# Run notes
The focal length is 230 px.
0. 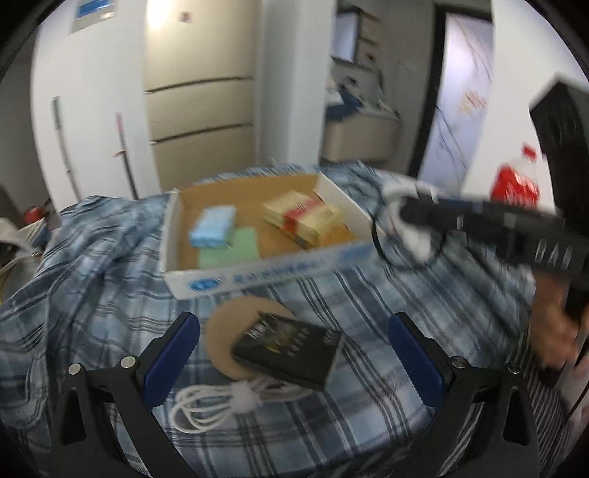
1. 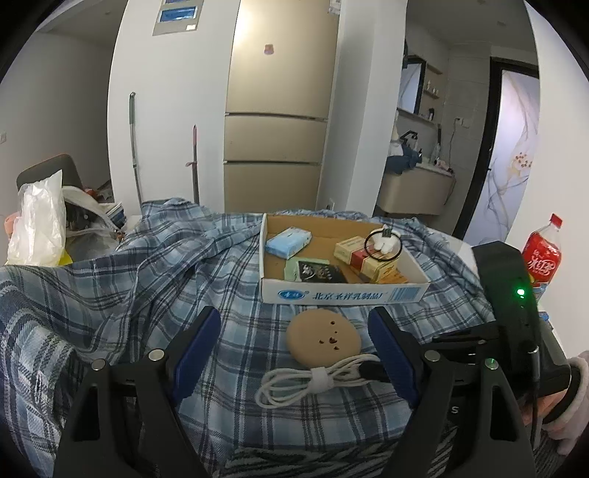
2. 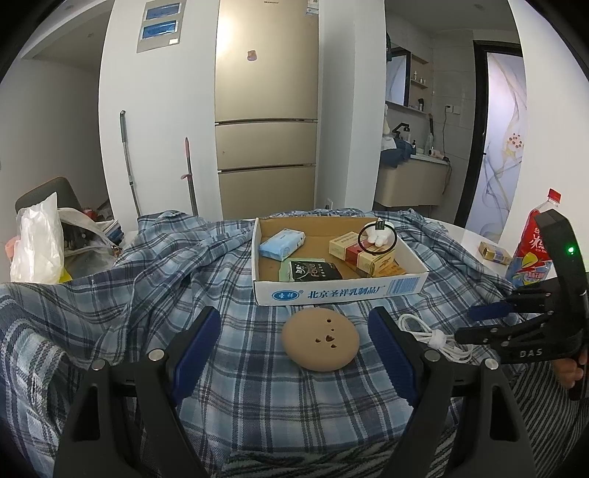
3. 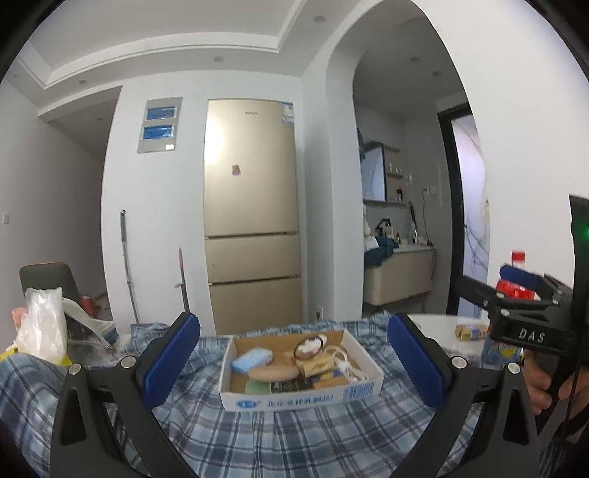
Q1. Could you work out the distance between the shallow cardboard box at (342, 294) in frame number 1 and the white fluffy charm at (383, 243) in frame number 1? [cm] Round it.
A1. 11 centimetres

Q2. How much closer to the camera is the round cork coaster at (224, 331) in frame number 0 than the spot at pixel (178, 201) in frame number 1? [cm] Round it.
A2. 24 centimetres

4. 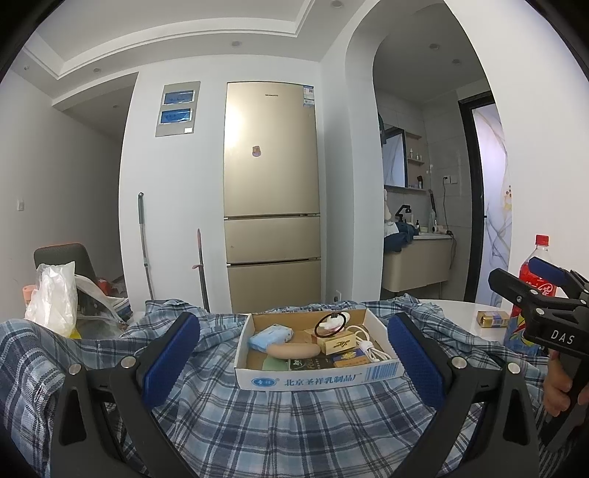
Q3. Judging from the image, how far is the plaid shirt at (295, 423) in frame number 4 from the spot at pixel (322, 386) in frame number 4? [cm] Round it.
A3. 7 centimetres

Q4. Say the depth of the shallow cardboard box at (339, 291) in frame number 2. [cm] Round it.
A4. 27 centimetres

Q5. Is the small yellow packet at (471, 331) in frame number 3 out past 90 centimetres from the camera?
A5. No

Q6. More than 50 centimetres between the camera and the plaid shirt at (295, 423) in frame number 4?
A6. No

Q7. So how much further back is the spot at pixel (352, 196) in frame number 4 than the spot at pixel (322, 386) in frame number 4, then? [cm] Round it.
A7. 113 centimetres

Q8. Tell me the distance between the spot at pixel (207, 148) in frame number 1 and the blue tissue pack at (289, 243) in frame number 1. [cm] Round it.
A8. 138 centimetres

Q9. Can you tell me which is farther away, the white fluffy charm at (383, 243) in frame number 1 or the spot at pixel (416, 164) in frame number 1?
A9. The spot at pixel (416, 164) in frame number 1

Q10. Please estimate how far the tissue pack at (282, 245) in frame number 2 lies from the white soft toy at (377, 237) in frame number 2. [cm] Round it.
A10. 14 centimetres

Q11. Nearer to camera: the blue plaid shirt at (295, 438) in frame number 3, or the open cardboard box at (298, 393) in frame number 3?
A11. The blue plaid shirt

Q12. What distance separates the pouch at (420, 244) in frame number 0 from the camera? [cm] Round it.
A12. 13 centimetres

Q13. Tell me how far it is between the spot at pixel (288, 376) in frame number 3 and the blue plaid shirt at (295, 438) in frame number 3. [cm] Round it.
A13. 10 centimetres

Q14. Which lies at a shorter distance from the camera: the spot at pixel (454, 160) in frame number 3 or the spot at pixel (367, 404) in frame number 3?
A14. The spot at pixel (367, 404) in frame number 3

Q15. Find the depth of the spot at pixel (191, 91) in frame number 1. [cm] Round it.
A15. 113 centimetres

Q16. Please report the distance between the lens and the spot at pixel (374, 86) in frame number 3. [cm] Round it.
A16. 162 centimetres

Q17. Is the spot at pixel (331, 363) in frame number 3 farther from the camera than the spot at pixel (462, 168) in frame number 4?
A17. No

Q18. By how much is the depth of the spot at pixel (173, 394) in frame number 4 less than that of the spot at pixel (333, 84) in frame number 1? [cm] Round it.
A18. 114 centimetres

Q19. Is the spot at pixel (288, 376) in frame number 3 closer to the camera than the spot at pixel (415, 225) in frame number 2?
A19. Yes

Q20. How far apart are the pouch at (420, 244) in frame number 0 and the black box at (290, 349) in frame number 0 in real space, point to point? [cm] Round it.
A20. 10 centimetres

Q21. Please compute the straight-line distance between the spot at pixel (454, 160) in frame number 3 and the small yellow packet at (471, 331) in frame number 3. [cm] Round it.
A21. 191 centimetres

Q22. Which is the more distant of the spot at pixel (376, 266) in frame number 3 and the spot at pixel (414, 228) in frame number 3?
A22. The spot at pixel (414, 228) in frame number 3

